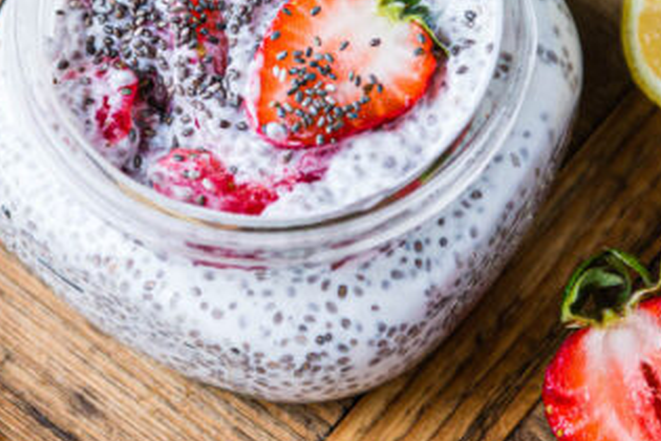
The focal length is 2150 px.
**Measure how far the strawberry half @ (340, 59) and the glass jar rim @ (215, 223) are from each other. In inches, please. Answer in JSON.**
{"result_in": 1.3}

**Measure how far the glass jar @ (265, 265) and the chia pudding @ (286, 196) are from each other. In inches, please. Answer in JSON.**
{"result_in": 0.5}

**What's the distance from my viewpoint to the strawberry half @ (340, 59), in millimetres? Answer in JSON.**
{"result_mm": 330}

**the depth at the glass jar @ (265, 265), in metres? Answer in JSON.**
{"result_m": 0.329}

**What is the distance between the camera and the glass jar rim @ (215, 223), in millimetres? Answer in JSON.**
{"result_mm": 322}

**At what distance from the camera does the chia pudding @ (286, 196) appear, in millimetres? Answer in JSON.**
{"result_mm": 326}

